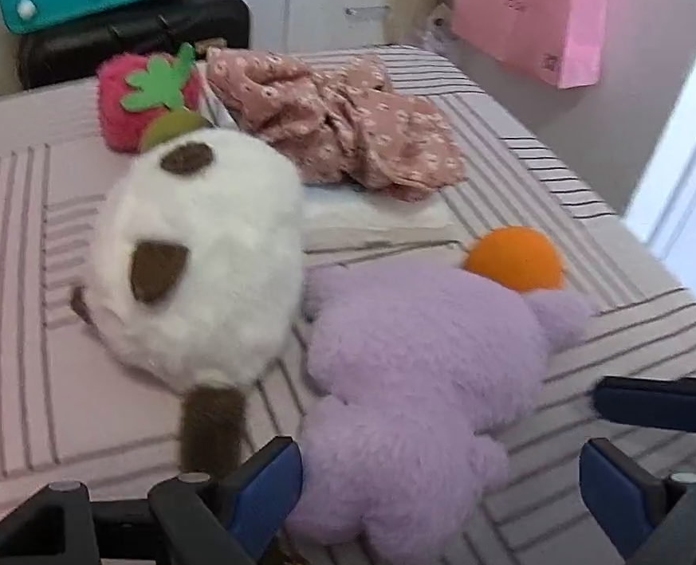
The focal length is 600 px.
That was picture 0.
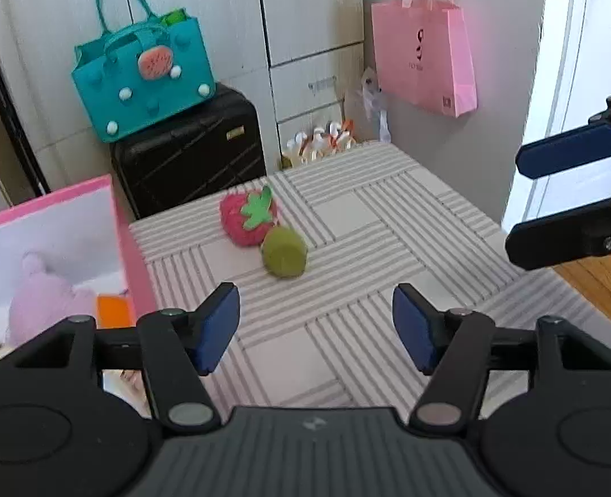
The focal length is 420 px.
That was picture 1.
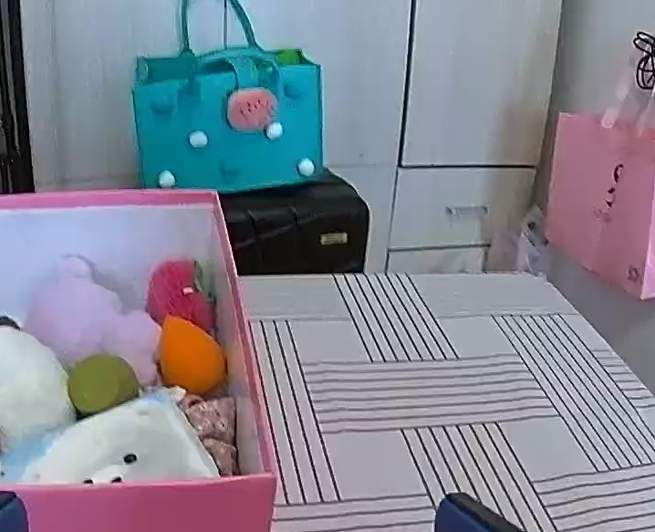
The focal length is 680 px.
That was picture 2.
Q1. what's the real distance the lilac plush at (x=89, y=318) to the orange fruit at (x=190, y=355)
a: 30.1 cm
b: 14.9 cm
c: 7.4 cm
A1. c

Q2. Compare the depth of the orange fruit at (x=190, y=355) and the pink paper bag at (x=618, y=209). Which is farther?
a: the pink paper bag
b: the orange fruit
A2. a

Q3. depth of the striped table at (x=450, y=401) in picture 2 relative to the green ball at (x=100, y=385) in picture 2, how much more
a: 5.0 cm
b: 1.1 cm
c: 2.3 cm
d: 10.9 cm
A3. d

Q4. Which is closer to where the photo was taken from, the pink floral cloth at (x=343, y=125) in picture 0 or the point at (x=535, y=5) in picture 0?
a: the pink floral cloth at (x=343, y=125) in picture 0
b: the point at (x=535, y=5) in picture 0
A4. a

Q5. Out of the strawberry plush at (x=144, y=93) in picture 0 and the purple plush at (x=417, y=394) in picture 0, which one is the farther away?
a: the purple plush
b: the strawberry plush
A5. b

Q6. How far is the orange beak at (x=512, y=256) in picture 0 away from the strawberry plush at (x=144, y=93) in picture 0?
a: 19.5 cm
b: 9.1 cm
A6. a

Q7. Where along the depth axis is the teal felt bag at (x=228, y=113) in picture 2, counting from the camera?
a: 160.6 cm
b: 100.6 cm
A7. b

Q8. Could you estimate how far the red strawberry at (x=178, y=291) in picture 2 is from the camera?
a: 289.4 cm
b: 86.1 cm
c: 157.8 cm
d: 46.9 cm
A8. d

